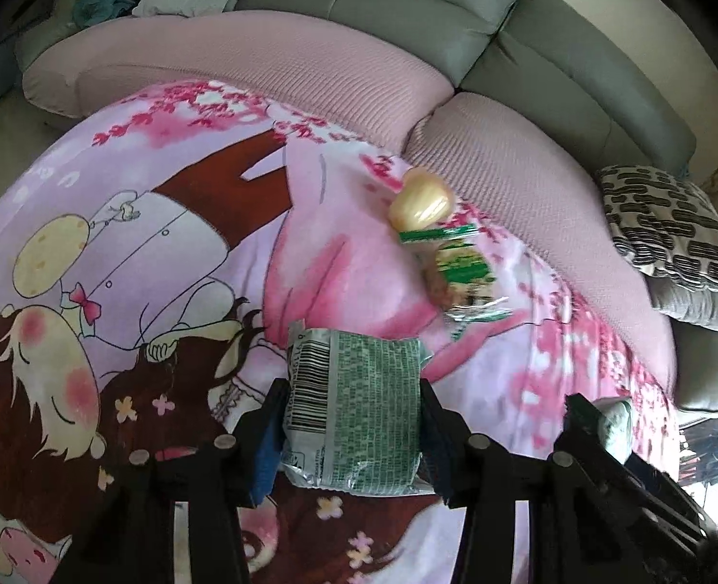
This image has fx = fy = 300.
Please report the distance between the lens and the spot at pixel (155, 387).
Answer: Estimated at 110 millimeters.
Report the depth value at the pink cartoon blanket at (133, 268).
Answer: It's about 126 millimeters away.
distance from camera to the spot at pixel (395, 338)?
Answer: Approximately 167 millimeters.
Along the viewing direction, how far away is the green biscuit packet at (354, 407)?
Answer: Approximately 99 millimeters.
If I'm looking through this camera, how far away is the spot at pixel (231, 175)?
Answer: About 178 millimeters.
